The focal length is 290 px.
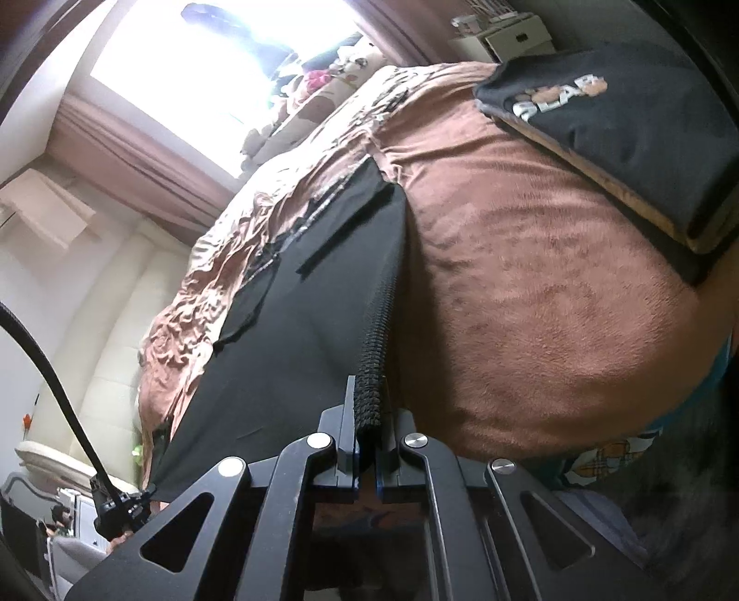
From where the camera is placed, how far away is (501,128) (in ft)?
0.937

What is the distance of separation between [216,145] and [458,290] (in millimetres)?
1975

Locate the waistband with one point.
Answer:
[373, 360]

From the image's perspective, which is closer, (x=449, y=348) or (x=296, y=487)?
(x=296, y=487)

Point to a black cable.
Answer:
(59, 391)

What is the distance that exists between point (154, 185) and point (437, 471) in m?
2.027

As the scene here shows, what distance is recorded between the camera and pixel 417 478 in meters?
0.076

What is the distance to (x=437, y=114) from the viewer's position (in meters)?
0.450

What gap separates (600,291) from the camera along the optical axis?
0.152 metres

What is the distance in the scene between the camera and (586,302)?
0.158m

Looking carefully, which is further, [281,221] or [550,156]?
[281,221]

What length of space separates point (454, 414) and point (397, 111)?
1.980 feet

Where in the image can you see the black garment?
(314, 323)

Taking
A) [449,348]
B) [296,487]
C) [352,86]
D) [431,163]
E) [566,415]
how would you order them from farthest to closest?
[352,86], [431,163], [449,348], [566,415], [296,487]

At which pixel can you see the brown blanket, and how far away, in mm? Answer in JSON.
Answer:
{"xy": [531, 301], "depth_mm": 189}

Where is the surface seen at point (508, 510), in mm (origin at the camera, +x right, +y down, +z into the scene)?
(35, 49, 54)

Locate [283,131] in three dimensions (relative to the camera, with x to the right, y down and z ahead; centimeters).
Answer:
(-49.6, -106.4, 146.8)

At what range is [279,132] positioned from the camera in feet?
4.815

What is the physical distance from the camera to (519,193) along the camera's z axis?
0.767 ft

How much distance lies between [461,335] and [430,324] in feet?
0.104

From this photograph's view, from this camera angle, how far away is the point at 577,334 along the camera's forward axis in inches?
6.05
